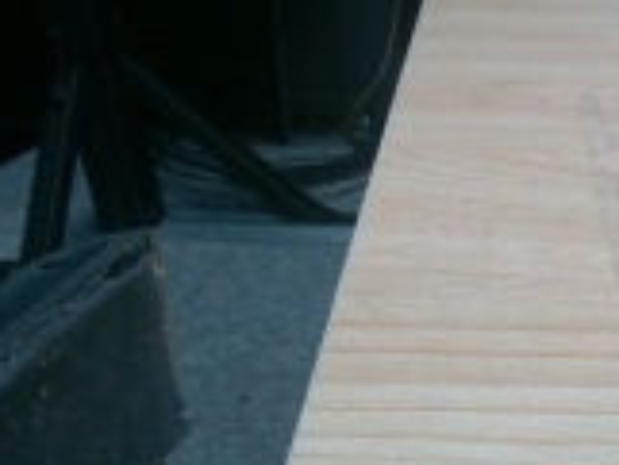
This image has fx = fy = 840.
[request] Say the depth of the point at (274, 232).
[reply] About 4.3 ft.
[request] How far is the point at (163, 163) from where the picture was taken?
[reply] About 4.4 ft.
[request] What is the true 3D distance from the point at (251, 224) to the point at (163, 163)?
[reply] About 0.5 ft.
[request] Tell which is farther away: the point at (544, 190) or the point at (251, 224).
[reply] The point at (251, 224).
